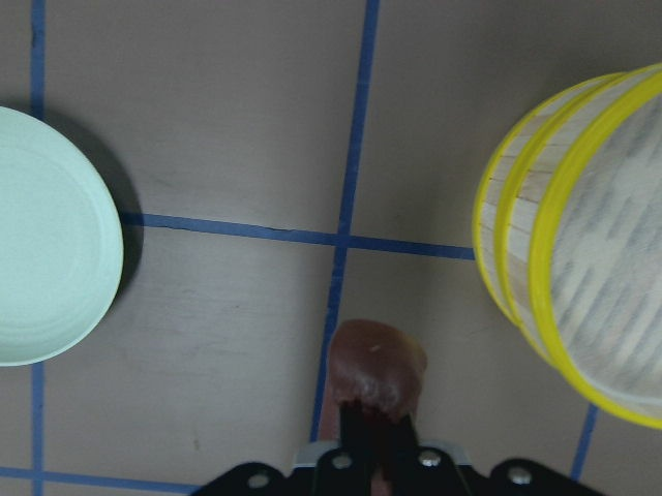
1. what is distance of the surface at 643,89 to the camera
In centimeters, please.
The depth is 25.3 cm.
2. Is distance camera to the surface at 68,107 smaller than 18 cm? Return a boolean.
False
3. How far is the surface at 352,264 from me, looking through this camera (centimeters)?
The camera is 39.2 cm from the surface at 352,264.
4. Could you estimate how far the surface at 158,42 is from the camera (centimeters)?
I'd estimate 35.5 cm.
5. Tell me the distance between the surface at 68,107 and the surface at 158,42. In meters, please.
Somewhere around 0.086 m.
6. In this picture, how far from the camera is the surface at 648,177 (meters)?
0.295 m, roughly.
